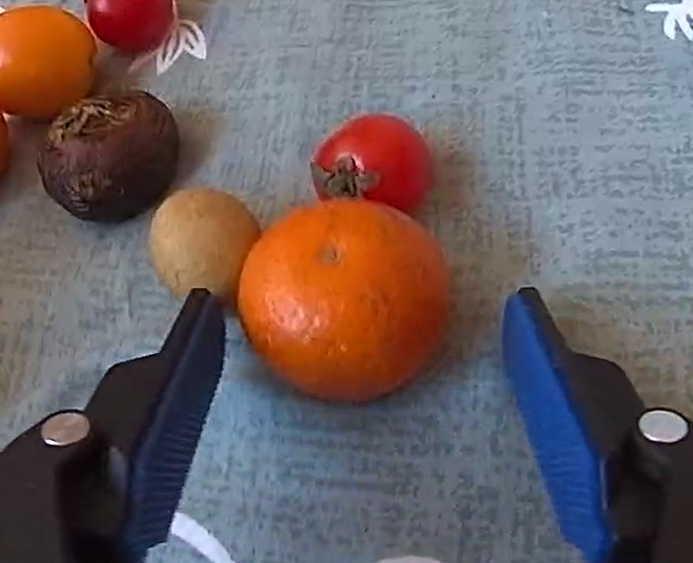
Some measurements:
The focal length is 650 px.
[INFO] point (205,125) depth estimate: 18 cm
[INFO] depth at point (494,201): 15 cm
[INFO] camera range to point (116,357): 15 cm
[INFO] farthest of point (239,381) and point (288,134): Point (288,134)
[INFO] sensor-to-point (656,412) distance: 8 cm
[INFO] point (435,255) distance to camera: 12 cm
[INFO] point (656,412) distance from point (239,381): 9 cm
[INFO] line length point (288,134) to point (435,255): 7 cm
